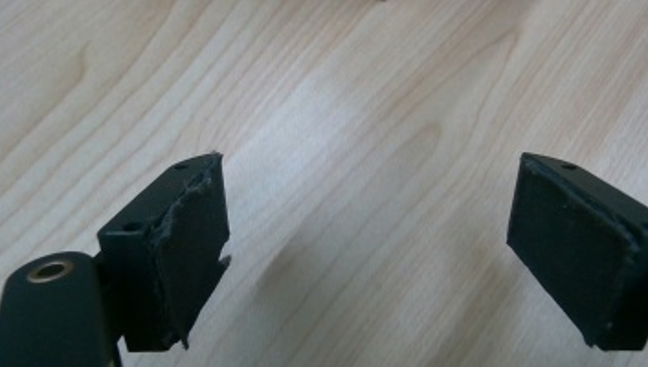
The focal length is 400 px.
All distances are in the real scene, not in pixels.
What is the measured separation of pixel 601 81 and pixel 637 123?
0.018 m

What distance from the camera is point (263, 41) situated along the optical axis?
151mm

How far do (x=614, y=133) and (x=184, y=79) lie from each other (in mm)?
145

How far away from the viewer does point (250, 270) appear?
4.60 inches

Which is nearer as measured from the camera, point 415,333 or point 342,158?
point 415,333

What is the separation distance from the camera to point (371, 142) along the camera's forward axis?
128 mm

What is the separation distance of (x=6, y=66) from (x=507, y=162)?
0.628 feet

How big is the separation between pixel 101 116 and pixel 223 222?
0.277ft

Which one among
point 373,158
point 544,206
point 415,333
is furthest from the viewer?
point 373,158

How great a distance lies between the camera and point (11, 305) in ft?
0.186

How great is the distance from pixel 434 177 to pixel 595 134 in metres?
0.052

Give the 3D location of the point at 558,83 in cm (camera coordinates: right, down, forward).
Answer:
(7.7, -3.3, 12.8)

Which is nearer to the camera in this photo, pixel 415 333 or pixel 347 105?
pixel 415 333

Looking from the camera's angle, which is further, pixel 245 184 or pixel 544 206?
pixel 245 184

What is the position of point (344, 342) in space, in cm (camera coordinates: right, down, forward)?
(0.5, 4.2, 10.5)

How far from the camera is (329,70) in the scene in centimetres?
14.2

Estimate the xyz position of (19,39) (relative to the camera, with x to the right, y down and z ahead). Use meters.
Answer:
(-0.125, -0.059, 0.169)

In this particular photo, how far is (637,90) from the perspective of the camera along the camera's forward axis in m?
0.123

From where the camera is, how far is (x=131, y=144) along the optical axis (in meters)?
0.140

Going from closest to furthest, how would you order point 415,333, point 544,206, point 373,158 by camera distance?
point 544,206 < point 415,333 < point 373,158

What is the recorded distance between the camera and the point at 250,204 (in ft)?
0.411

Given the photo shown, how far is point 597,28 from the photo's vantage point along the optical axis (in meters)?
0.134

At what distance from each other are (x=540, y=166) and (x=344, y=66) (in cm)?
8.3
